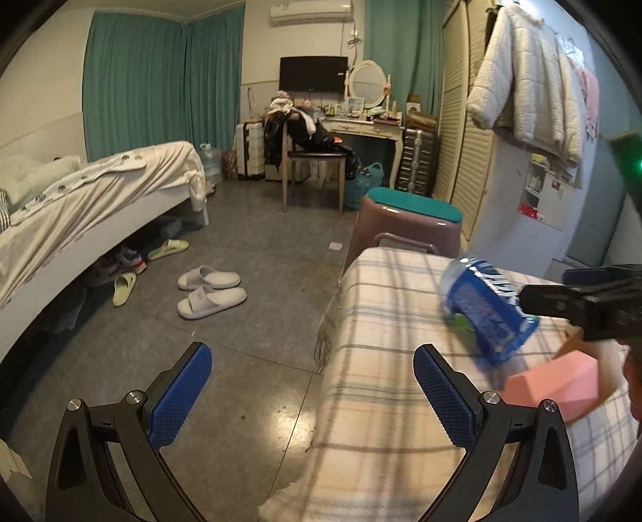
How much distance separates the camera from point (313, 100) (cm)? 217 centimeters
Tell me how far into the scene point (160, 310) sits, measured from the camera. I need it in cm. 91 centimeters
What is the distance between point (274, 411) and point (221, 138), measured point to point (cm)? 319 centimeters
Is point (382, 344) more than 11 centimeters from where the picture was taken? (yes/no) Yes
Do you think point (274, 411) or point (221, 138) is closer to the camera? Point (274, 411)
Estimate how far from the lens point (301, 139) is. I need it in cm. 151 centimeters
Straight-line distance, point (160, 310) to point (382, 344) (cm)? 100 centimeters
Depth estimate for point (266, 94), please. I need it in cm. 224 centimeters
